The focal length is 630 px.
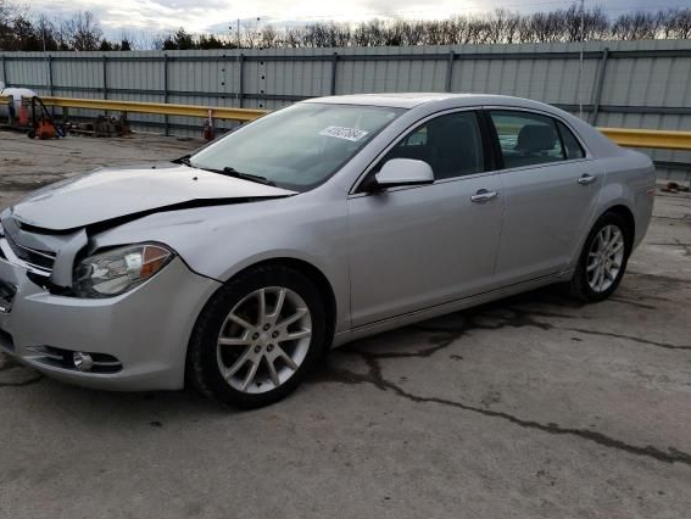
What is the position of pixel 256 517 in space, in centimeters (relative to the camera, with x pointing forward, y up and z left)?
(231, -95, 33)

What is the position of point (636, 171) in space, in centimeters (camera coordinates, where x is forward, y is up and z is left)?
(500, 70, -231)

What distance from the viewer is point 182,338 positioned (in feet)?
8.99

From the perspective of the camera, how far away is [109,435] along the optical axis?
2.80 metres

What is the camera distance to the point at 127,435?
9.21ft

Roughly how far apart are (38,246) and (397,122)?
2013 mm

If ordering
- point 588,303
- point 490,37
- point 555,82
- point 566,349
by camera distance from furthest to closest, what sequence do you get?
point 490,37, point 555,82, point 588,303, point 566,349

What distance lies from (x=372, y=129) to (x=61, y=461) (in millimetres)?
2310

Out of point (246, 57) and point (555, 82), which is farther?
point (246, 57)

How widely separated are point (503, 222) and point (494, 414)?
1.36 meters

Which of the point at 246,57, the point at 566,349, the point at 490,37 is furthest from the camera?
the point at 490,37

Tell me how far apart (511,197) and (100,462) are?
2.81 meters

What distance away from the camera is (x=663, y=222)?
8.37 metres

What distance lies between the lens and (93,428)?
9.33ft

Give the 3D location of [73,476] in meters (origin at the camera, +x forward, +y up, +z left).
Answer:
(2.49, -0.87, 1.08)

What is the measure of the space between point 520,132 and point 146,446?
3.15 meters

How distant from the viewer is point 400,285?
11.6 ft

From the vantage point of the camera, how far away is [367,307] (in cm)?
344

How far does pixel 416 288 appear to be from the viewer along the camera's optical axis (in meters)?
3.63

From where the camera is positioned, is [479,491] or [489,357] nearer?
[479,491]

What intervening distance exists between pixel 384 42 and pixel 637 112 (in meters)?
39.1

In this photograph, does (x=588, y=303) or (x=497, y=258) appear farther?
(x=588, y=303)

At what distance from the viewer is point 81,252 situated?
2.68 metres
